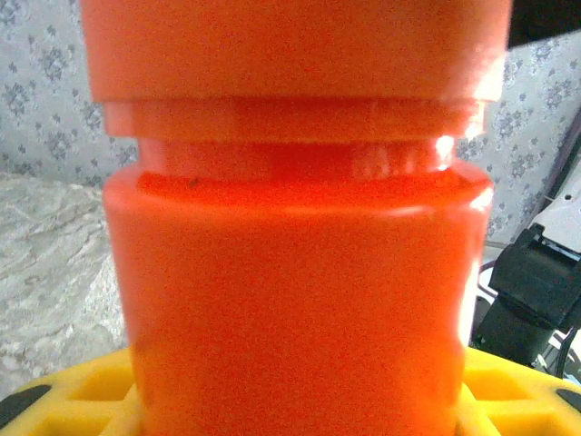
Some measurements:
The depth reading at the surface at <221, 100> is 44 mm.
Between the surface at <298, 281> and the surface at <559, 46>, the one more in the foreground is the surface at <298, 281>.
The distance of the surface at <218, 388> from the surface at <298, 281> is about 21 mm.
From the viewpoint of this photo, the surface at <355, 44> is 42 mm away.
